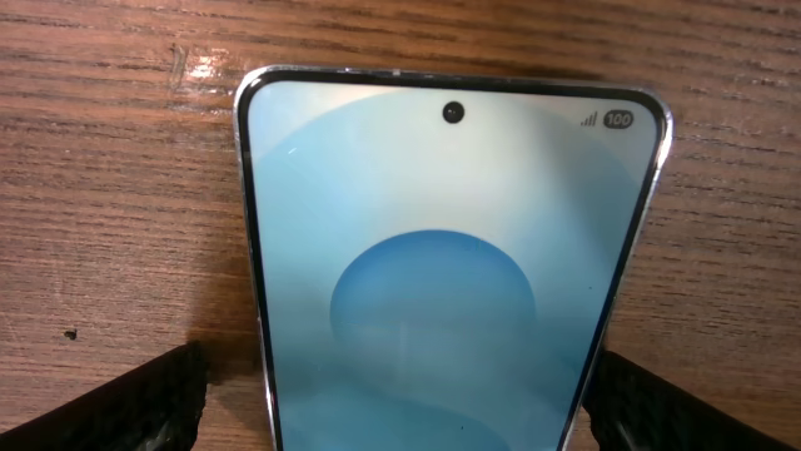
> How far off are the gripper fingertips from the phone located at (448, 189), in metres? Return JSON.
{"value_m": 0.048}
